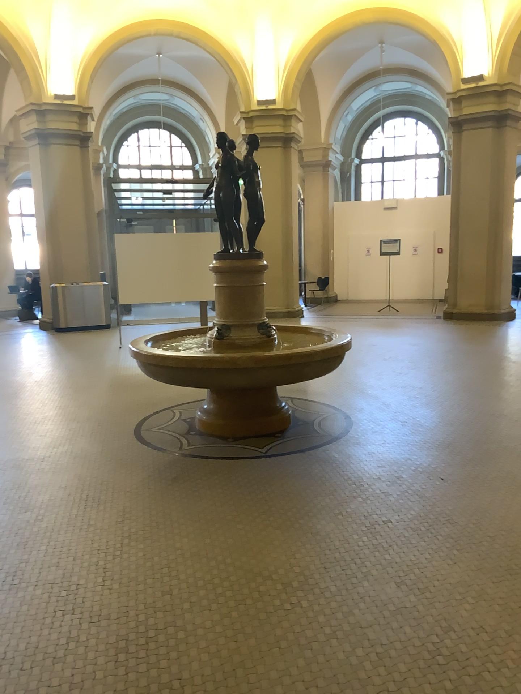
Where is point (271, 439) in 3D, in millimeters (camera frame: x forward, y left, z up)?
(4746, -99, -824)

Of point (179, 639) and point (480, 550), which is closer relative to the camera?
point (179, 639)

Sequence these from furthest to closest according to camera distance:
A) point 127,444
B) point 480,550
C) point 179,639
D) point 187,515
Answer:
1. point 127,444
2. point 187,515
3. point 480,550
4. point 179,639

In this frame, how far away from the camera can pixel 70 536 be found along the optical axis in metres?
3.16

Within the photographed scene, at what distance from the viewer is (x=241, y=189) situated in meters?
4.88

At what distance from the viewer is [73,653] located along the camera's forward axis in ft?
7.40

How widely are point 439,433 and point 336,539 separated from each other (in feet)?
6.40

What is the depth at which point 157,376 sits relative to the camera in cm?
455

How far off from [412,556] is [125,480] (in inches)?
78.5

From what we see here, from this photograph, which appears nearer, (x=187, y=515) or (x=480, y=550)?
(x=480, y=550)

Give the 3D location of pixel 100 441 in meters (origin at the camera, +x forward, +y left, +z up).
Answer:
(4.73, 1.31, -0.84)

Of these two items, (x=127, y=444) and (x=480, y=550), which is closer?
(x=480, y=550)

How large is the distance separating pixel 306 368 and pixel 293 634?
2.39 m

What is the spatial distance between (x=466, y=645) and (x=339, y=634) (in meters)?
0.49

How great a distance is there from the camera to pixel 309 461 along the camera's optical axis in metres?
4.25

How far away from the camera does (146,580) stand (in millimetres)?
2736

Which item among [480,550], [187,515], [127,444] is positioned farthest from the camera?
[127,444]

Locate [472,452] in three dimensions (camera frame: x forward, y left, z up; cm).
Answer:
(427, -158, -84)

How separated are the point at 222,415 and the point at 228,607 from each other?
2.45 metres

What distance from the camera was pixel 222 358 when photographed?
14.3ft

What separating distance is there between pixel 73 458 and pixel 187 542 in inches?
64.6

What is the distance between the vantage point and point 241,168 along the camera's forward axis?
4.87 meters

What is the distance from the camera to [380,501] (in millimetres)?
3531
